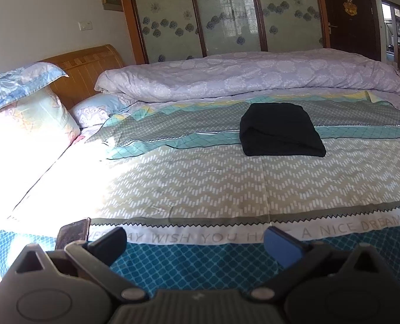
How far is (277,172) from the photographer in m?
0.430

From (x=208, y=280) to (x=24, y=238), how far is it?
0.440m

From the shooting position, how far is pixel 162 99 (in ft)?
3.677

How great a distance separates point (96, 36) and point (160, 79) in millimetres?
999

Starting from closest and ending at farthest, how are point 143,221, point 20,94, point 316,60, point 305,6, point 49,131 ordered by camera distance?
1. point 143,221
2. point 20,94
3. point 49,131
4. point 316,60
5. point 305,6

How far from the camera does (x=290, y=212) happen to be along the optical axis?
1.067ft

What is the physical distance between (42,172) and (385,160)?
1.040 metres

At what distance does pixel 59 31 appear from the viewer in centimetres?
113.0

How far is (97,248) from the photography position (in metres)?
0.097

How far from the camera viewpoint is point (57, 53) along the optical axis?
1.154 m

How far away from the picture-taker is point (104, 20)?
63.12 inches

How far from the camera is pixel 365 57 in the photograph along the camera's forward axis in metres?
0.968

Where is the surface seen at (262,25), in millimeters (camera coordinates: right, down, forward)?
(625, -1387, 1833)

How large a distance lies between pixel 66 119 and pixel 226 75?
80.6 centimetres

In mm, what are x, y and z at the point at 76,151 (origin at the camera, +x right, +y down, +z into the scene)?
(-470, -45, 738)

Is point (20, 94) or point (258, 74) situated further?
point (258, 74)

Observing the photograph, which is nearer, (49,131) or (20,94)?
(20,94)
